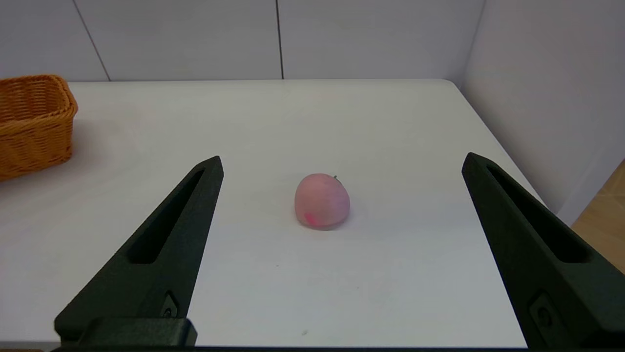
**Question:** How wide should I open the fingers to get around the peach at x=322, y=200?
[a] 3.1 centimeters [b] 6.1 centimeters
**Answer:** [b] 6.1 centimeters

